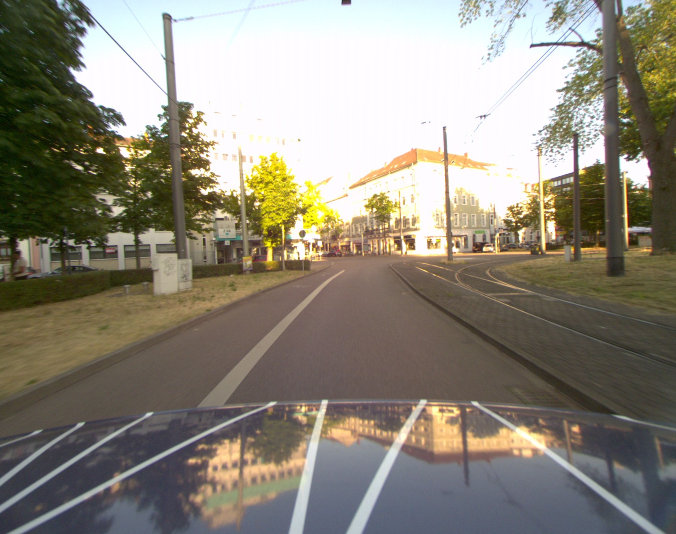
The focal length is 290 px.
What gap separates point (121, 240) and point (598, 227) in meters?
59.6

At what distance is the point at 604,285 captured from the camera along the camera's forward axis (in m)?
8.95

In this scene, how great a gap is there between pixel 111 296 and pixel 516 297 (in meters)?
14.0

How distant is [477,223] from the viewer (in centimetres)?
6214

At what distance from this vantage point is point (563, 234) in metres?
48.5

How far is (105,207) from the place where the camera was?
8393 mm

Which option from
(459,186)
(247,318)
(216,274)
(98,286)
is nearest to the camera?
(247,318)

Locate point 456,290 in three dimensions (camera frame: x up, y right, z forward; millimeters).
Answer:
(-812, 4255, 10803)

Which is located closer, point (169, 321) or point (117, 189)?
point (169, 321)

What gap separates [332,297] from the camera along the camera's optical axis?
34.1ft

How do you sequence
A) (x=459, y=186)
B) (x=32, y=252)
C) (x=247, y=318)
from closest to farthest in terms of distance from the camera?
(x=247, y=318), (x=32, y=252), (x=459, y=186)

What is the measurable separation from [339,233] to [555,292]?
217ft

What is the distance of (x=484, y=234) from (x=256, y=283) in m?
61.4

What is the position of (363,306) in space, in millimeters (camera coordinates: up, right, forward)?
(-1160, 760, 8936)

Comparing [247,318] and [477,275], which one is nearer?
[247,318]

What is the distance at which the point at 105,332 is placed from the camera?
5780 mm

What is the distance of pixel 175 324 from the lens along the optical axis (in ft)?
20.7

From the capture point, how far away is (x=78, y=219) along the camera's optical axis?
24.0ft

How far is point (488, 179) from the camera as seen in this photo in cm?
6361

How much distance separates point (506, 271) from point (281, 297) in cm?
1261

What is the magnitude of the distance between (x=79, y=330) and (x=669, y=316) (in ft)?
38.7

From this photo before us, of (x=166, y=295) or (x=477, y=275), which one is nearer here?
(x=166, y=295)

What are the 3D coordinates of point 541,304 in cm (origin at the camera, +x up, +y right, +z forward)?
(-95, 531, 795)
